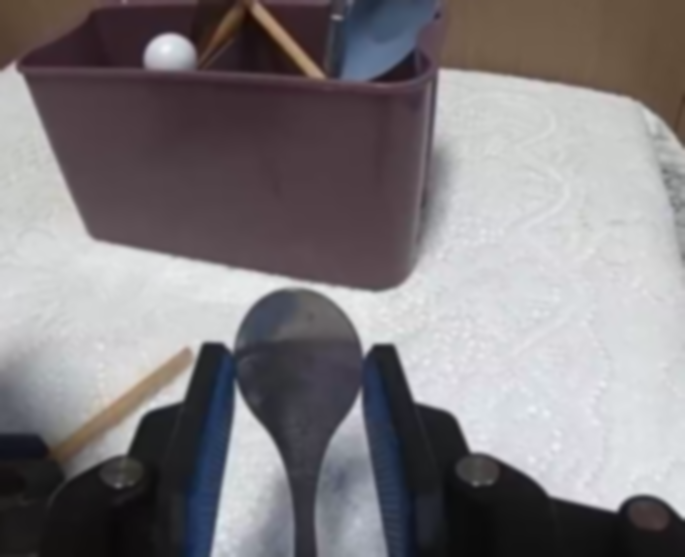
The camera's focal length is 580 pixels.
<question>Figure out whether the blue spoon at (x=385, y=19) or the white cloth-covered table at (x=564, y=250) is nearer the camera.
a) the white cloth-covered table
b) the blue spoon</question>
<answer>b</answer>
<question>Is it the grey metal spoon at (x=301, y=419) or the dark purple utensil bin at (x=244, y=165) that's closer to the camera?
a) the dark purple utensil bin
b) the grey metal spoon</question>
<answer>b</answer>
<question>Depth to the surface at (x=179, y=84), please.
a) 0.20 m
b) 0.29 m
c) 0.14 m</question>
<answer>a</answer>
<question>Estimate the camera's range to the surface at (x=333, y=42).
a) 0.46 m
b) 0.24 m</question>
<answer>b</answer>
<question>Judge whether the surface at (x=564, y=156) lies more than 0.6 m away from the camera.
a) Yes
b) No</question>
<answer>b</answer>
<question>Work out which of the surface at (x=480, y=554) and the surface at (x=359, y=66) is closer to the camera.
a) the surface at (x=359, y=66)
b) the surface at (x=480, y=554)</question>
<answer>b</answer>
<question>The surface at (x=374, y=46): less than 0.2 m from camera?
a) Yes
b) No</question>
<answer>b</answer>
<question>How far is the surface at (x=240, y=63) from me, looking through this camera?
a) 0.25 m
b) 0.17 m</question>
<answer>a</answer>
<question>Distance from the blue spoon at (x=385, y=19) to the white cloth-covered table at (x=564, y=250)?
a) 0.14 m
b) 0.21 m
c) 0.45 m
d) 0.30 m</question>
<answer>a</answer>
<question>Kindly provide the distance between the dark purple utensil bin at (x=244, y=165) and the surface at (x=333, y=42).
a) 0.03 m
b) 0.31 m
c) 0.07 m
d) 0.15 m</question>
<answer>c</answer>
